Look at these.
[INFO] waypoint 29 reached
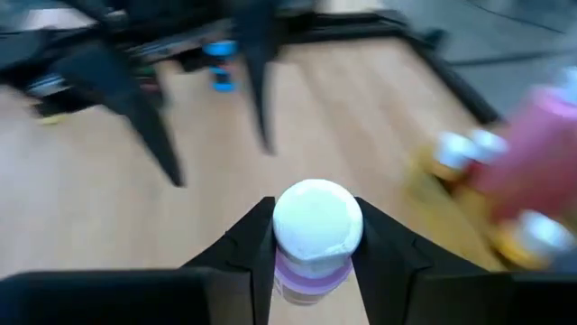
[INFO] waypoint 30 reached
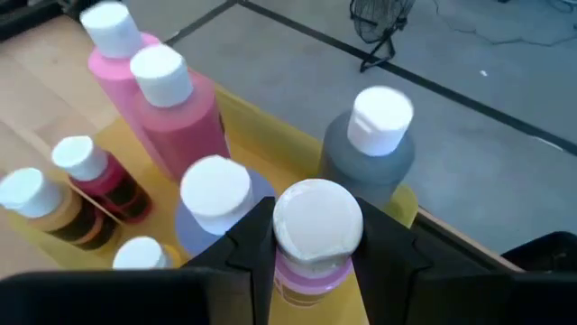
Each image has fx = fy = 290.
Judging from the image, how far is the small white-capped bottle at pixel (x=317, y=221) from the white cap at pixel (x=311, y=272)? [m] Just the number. 0.017
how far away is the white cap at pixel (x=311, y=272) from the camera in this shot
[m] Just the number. 0.090
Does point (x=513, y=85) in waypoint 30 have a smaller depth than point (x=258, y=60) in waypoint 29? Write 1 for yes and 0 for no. 0
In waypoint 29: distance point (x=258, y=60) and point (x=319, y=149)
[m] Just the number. 0.258
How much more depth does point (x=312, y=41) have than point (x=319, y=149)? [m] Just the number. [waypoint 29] 0.167
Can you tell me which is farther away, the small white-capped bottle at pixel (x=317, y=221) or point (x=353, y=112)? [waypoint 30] point (x=353, y=112)
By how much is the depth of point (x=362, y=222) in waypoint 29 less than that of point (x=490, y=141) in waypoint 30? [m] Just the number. 1.282
